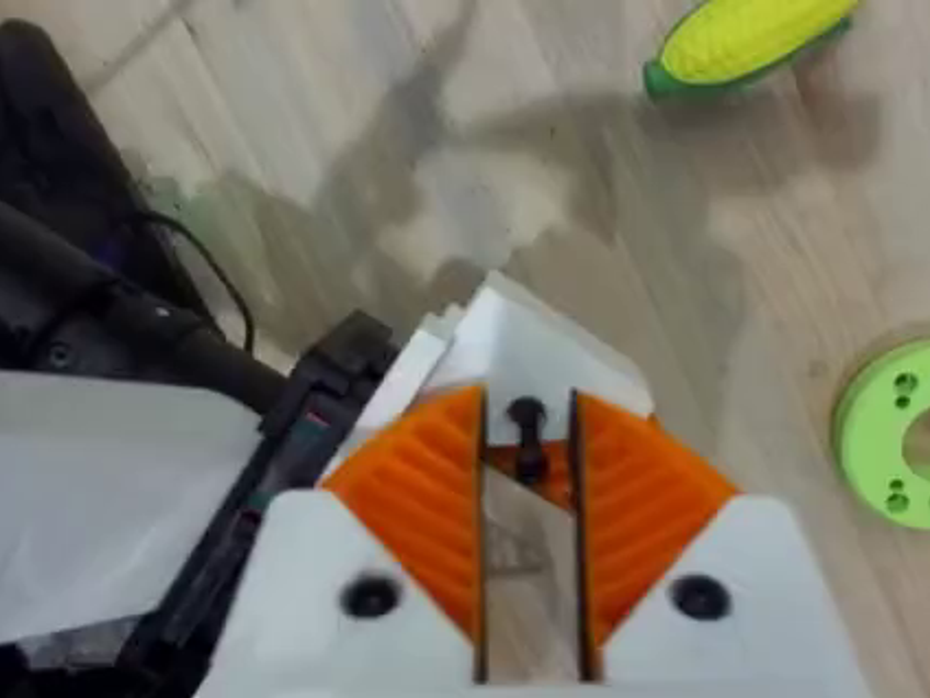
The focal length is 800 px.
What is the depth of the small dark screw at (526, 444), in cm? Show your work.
Real size ≈ 2.2 cm
Opposite edges: (526, 396), (526, 483)
Size in the image = 483 - 396 = 87 px
Depth = focal length · real size / size in the image = 800 · 2.2 / 87 = 20.2 cm
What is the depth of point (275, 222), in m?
0.374
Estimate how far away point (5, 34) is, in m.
0.351
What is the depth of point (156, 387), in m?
0.183
